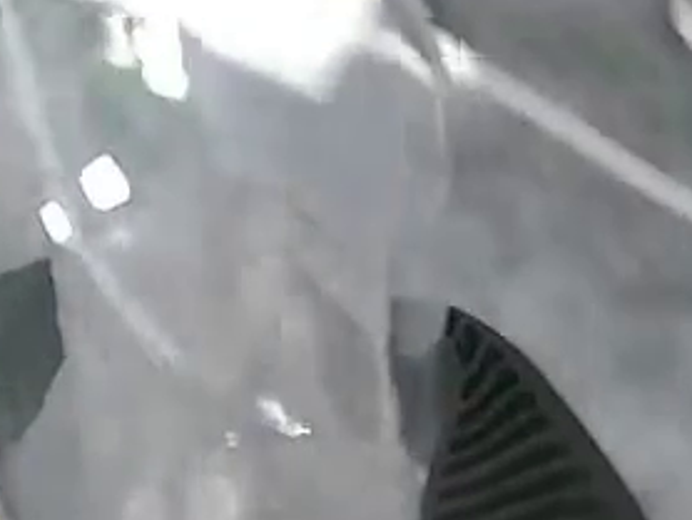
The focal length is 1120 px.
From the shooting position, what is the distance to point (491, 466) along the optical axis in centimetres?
11.0

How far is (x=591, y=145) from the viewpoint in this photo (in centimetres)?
18.0

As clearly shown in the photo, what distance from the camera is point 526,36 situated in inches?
6.69

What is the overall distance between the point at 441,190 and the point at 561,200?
0.019m

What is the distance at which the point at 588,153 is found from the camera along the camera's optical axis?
18.0 centimetres

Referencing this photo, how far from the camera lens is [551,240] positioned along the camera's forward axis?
7.35 inches

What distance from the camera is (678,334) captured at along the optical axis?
0.197 metres

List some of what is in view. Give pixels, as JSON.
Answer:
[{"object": "uncapped clear bottle", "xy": [180, 113]}]

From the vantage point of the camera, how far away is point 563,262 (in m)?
0.189

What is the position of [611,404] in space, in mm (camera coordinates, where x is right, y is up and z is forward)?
(45, -24, 203)

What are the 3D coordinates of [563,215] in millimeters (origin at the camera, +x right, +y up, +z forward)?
(35, 7, 185)

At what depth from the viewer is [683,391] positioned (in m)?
0.203
